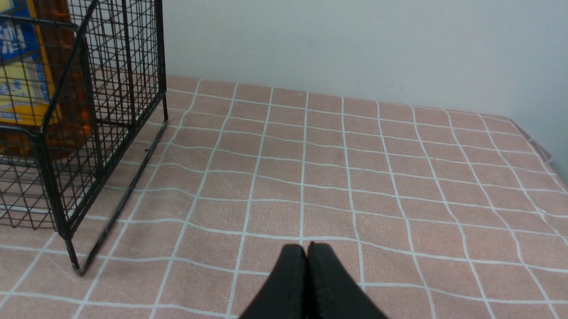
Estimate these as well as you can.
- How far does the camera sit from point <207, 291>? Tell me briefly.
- Its depth is about 0.296 m.
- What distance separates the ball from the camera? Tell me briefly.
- I can't tell, because I don't see any ball.
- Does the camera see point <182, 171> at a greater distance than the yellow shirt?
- I don't see any yellow shirt in this image.
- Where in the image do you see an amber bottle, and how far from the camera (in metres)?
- <21, 78>, 0.320 m
